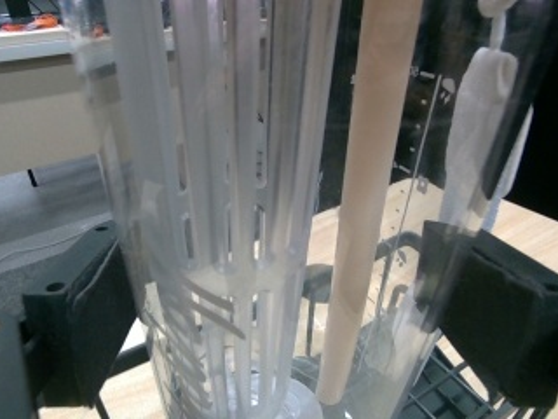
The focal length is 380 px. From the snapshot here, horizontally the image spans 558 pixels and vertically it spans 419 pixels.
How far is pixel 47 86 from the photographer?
1.212 m

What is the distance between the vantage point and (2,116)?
3.883 ft

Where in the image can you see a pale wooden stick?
(368, 201)

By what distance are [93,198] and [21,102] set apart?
0.614 m

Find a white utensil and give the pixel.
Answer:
(485, 105)

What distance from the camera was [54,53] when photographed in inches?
45.42

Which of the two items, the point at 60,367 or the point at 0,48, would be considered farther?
the point at 0,48

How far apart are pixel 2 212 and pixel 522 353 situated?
6.610 ft

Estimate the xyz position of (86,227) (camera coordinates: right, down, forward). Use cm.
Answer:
(-81.2, 7.7, 153.2)

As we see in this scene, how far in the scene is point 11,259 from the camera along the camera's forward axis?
1.349 metres

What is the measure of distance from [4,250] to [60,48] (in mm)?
810

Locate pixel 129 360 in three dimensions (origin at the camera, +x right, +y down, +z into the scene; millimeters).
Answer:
(-103, 104, 253)

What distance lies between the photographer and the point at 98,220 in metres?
1.575

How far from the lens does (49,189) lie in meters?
1.790

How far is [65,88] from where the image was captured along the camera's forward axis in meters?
1.241

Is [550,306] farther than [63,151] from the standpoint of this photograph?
No

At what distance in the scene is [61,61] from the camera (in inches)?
47.13

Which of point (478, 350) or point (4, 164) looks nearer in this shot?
point (478, 350)

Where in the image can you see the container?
(218, 217)

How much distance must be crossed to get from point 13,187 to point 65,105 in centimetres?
82.5
